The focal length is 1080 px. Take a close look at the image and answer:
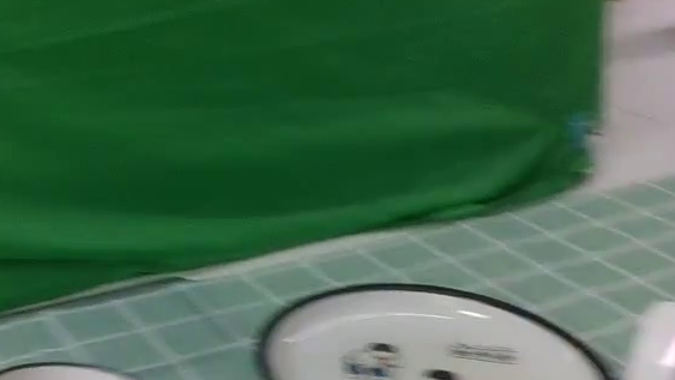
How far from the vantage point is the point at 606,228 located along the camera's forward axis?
840 mm

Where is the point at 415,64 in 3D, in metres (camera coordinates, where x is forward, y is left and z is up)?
(0.804, -0.055, 0.091)

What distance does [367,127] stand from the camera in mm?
793

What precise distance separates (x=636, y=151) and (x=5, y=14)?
598mm

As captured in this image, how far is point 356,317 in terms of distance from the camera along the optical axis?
0.67m

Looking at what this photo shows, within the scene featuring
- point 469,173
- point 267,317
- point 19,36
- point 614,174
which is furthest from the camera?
point 614,174

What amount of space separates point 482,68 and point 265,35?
0.20m

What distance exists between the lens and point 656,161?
3.231ft

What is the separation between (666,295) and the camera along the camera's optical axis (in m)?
0.74

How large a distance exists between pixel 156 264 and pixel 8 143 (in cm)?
13.3

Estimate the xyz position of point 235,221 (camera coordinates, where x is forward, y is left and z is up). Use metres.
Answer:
(0.744, 0.070, -0.021)

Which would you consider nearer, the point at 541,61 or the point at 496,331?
the point at 496,331

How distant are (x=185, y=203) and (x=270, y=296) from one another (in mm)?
86

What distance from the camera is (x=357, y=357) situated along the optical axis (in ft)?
2.05

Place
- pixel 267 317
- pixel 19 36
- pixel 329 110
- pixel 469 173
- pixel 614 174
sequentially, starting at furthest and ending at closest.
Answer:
pixel 614 174 → pixel 469 173 → pixel 329 110 → pixel 267 317 → pixel 19 36

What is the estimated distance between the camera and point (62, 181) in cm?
66.1

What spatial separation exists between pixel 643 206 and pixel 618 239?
74 millimetres

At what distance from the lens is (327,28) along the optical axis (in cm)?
75.0

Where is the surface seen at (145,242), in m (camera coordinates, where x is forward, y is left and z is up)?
(0.700, 0.125, -0.034)

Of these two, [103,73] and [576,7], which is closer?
[103,73]

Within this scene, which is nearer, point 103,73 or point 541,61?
point 103,73

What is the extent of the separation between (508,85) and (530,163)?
0.236 feet

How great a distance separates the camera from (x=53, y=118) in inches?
25.51
